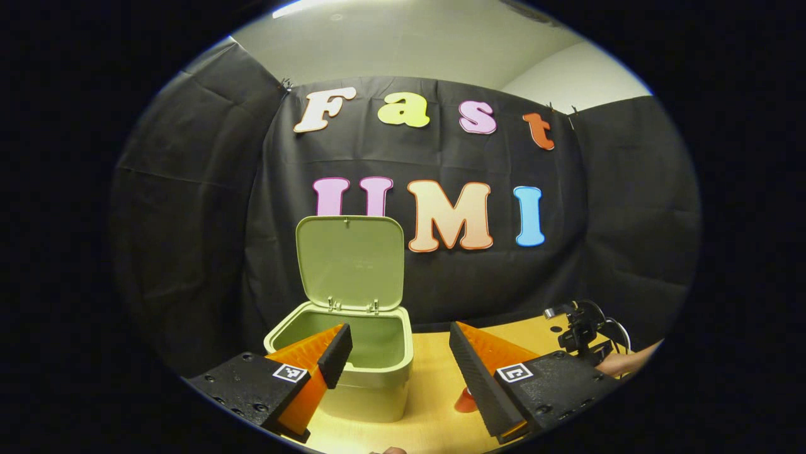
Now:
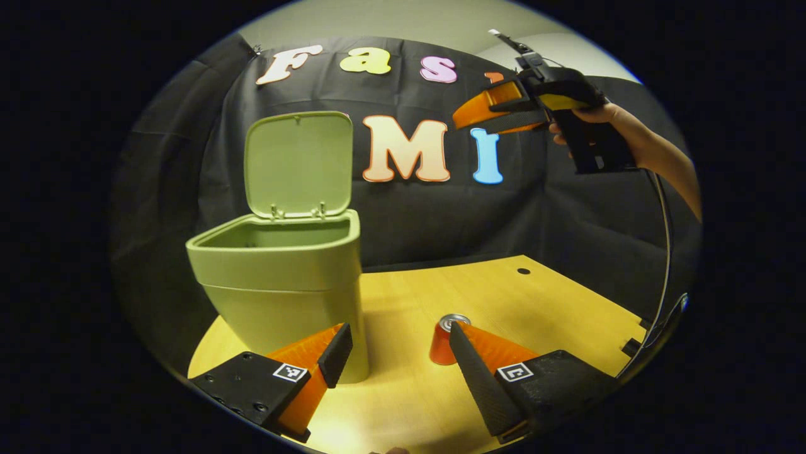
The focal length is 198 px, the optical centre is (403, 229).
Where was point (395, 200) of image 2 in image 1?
[439, 268]
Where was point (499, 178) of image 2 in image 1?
[540, 238]
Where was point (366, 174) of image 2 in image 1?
[412, 245]
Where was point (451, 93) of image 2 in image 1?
[492, 146]
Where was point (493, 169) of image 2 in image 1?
[535, 230]
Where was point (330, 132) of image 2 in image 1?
[379, 238]
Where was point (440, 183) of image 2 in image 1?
[483, 250]
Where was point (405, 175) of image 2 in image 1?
[450, 245]
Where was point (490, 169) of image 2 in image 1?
[533, 230]
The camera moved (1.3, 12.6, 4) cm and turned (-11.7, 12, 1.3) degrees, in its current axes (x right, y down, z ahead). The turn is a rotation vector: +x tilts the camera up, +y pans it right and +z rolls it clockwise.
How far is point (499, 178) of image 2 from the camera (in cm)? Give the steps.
Match in image 1: (540, 238)
Lens distortion: too large to triangulate
Estimated depth ≈ 76.9 cm
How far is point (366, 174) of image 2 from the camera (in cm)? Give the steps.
Match in image 1: (412, 245)
Lens distortion: too large to triangulate
Estimated depth ≈ 66.4 cm
